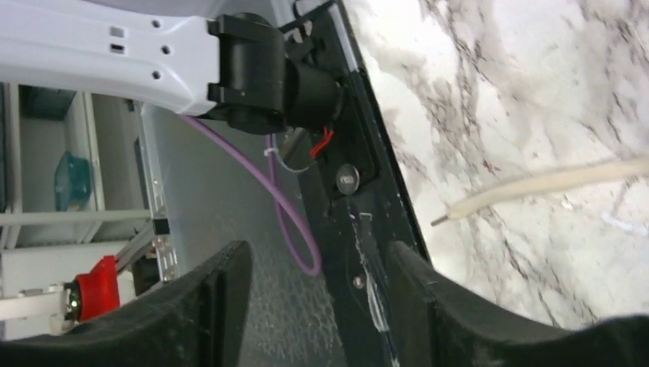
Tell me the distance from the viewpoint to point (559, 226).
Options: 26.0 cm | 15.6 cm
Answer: 26.0 cm
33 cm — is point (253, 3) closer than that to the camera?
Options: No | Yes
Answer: No
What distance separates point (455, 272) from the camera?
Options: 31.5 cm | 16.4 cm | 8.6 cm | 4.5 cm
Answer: 31.5 cm
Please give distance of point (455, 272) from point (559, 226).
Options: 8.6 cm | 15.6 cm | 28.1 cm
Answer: 8.6 cm
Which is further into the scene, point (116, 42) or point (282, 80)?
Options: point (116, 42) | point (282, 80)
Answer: point (282, 80)
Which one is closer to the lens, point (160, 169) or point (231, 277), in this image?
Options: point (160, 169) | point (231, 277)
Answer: point (231, 277)
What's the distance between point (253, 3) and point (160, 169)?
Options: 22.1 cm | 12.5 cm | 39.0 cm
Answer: 39.0 cm
